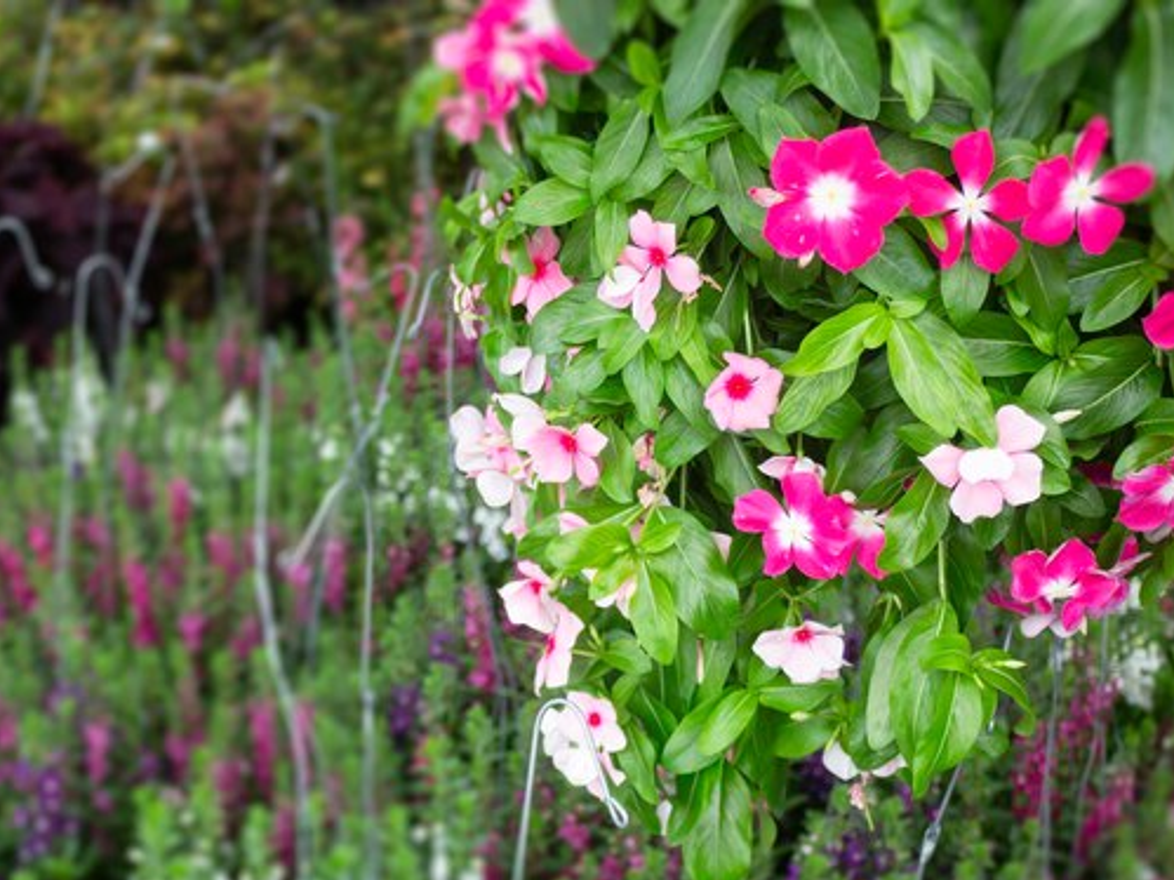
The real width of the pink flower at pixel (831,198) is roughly 1.7 inches.
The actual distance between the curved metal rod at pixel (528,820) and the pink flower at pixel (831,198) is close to 15.6 inches.
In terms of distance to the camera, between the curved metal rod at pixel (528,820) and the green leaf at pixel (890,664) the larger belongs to the curved metal rod.
